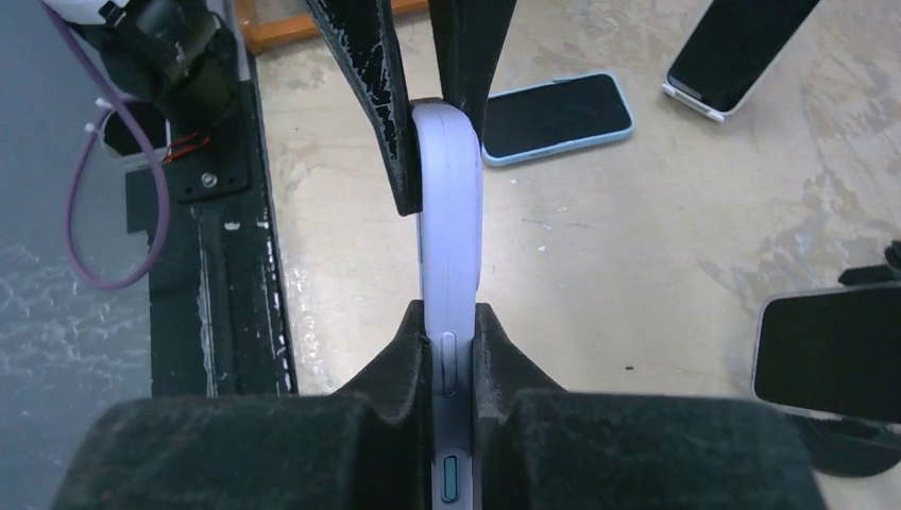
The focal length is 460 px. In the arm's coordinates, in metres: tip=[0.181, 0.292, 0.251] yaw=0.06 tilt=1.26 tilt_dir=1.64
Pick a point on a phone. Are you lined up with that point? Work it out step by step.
Phone: pixel (561, 116)
Going straight down, the gripper lands at: (454, 309)
Offset right in the picture ~ 0.092 m
Offset up in the picture ~ 0.252 m
Picture right, in the arm's axes = (cos(yaw), sin(yaw)) = (cos(0.06), sin(0.06)) = (0.998, 0.060)
Picture up, in the arm's axes = (-sin(yaw), cos(yaw)) = (-0.060, 0.998)
Move = offset right * picture right + offset up * picture up = 0.092 * (0.998, 0.060) + 0.252 * (-0.060, 0.998) = (0.077, 0.257) m
New position = tip + move = (0.181, 0.292) + (0.077, 0.257) = (0.258, 0.549) m
Length of the move = sqrt(0.077**2 + 0.257**2) = 0.268 m
Lined up (within 0.02 m)? 0.268 >= 0.02, so no
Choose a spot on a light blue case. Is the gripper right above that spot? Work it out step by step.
Light blue case: pixel (611, 137)
Going straight down, the gripper lands at: (454, 309)
Offset right in the picture ~ 0.139 m
Offset up in the picture ~ 0.230 m
Picture right, in the arm's axes = (cos(yaw), sin(yaw)) = (cos(0.06), sin(0.06)) = (0.998, 0.060)
Picture up, in the arm's axes = (-sin(yaw), cos(yaw)) = (-0.060, 0.998)
Move = offset right * picture right + offset up * picture up = 0.139 * (0.998, 0.060) + 0.230 * (-0.060, 0.998) = (0.125, 0.238) m
New position = tip + move = (0.181, 0.292) + (0.125, 0.238) = (0.306, 0.530) m
Length of the move = sqrt(0.125**2 + 0.238**2) = 0.269 m
Lined up (within 0.02 m)? 0.269 >= 0.02, so no
